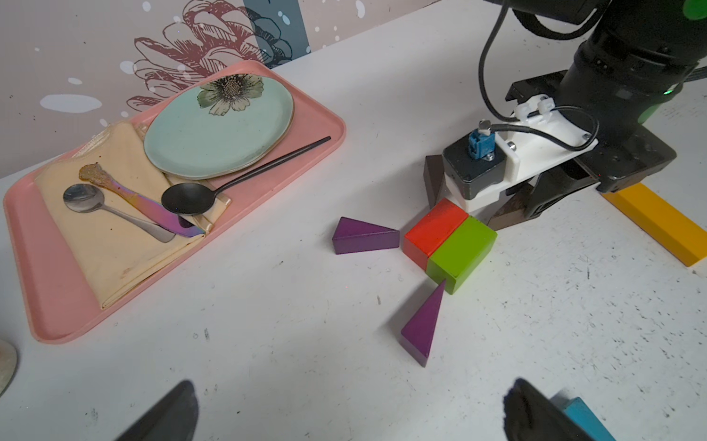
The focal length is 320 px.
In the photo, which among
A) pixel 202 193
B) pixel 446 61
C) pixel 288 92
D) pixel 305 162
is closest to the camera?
pixel 202 193

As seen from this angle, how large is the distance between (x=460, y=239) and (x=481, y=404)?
0.121 meters

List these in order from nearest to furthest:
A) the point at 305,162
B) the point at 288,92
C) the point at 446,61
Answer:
the point at 305,162, the point at 288,92, the point at 446,61

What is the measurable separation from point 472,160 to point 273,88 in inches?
13.69

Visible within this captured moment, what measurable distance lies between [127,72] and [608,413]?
25.43 inches

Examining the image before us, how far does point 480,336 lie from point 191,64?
0.528 metres

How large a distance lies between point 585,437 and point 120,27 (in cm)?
58.1

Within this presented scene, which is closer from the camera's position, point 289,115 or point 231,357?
point 231,357

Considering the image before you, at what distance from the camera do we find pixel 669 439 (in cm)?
22.2

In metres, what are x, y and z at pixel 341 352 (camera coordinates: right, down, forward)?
(-0.011, 0.104, 0.271)

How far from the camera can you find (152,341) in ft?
0.947

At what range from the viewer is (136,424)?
2.98 inches

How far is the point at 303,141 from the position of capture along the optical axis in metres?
0.414

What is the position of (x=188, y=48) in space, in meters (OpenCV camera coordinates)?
(-0.251, -0.246, 0.475)

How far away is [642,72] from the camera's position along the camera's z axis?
0.181 m

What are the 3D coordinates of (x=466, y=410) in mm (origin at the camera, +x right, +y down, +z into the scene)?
(84, 132, 240)

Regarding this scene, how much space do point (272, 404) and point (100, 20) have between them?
0.486 metres

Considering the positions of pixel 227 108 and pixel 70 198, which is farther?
pixel 227 108

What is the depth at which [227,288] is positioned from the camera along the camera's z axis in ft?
1.022

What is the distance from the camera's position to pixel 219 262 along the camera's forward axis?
0.328 meters

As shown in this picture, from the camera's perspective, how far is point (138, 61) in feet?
1.477

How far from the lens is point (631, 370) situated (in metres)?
0.245

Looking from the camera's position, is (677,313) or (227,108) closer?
(677,313)
